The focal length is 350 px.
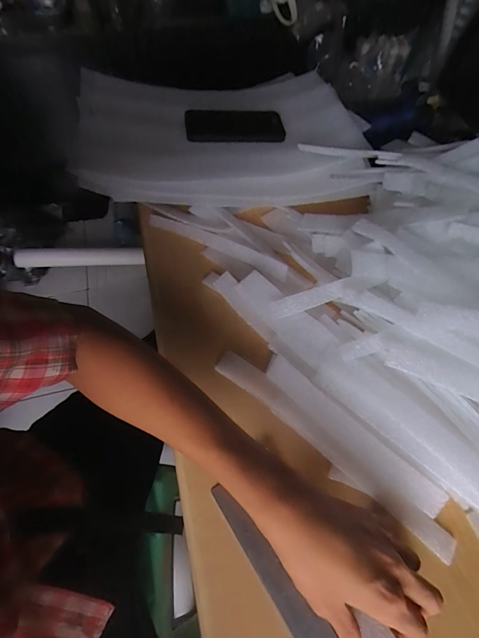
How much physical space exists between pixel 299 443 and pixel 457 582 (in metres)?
0.17

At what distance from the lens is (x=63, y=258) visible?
130.1 centimetres

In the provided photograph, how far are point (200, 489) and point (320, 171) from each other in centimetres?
43.6

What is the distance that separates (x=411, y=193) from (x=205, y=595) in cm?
46.7

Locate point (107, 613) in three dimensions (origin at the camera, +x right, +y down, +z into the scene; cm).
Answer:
(-13.8, 30.7, 36.4)

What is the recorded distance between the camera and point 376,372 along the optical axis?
331 millimetres

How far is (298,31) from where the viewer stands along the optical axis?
1112mm

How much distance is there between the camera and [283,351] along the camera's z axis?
39.0 centimetres

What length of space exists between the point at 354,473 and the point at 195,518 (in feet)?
0.50

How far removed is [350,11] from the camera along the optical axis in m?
1.07

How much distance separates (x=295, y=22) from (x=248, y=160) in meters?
0.91

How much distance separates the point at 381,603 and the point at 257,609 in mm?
106

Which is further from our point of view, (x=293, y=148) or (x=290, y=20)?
(x=290, y=20)

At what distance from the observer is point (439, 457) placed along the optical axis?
0.30 meters

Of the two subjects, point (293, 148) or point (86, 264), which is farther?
point (86, 264)

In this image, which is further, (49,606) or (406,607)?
(49,606)

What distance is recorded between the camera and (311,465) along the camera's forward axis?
0.34 metres

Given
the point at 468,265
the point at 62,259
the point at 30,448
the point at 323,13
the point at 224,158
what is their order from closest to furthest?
the point at 468,265 → the point at 30,448 → the point at 224,158 → the point at 323,13 → the point at 62,259

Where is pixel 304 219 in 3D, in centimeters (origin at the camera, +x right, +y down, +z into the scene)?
(8.9, -13.6, 47.7)

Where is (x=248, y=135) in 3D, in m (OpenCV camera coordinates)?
(0.014, -0.280, 0.535)

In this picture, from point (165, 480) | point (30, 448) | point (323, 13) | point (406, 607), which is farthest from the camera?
point (323, 13)

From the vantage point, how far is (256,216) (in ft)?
1.72

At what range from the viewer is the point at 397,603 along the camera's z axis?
0.23m
